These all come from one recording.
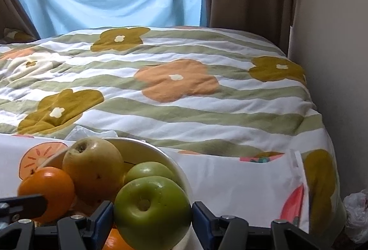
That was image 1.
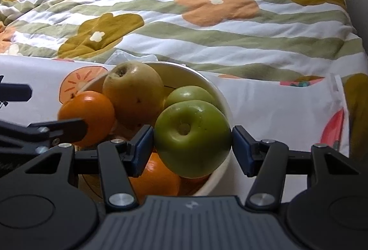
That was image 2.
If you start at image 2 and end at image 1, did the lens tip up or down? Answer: Up.
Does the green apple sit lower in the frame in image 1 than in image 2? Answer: Yes.
